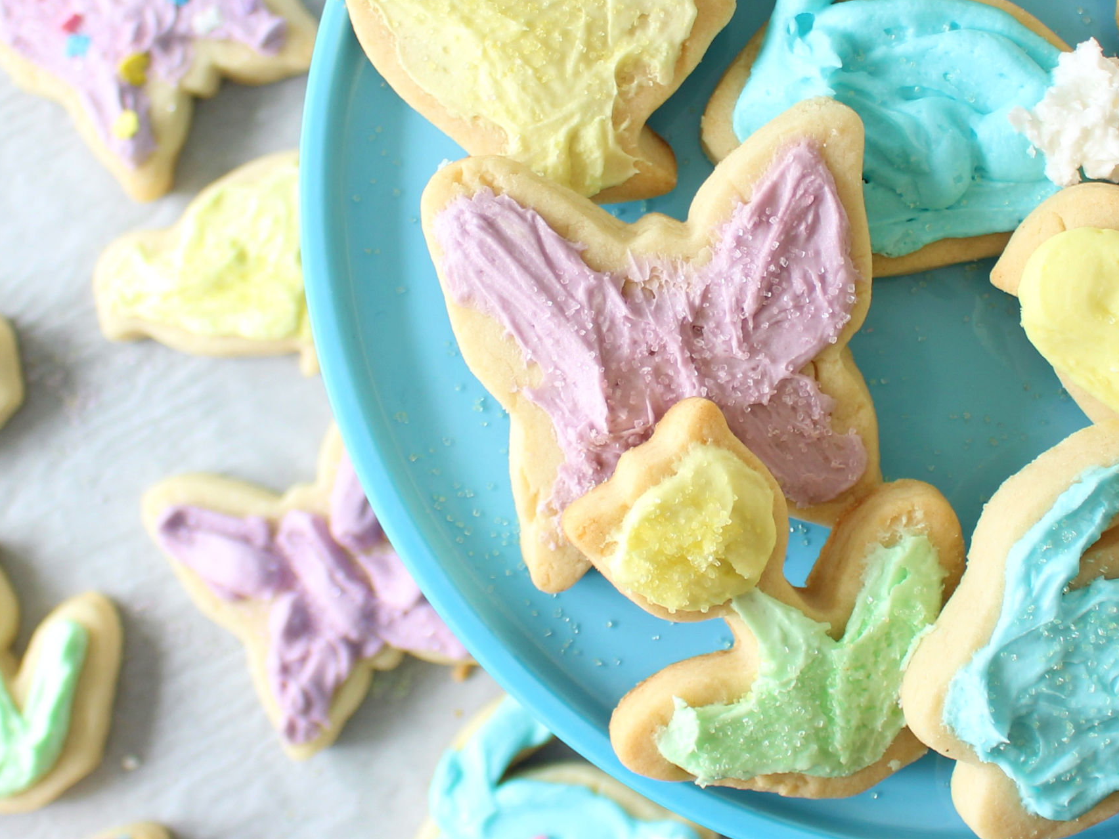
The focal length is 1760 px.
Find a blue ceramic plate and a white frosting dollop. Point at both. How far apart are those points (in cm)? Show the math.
Blue ceramic plate: pixel (959, 335), depth ≈ 32.9 cm
White frosting dollop: pixel (1091, 118), depth ≈ 30.1 cm
Offset across the image ≈ 4.2 cm
Depth offset = 32.9 - 30.1 = 2.8 cm
Distance = √(offset across the image² + depth offset²) = √(4.2² + 2.8²) = 5.0 cm
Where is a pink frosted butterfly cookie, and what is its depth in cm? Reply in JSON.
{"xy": [138, 8], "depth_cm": 44.8}
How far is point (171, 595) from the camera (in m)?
0.455
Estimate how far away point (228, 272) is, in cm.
44.1
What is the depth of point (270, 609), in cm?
44.1
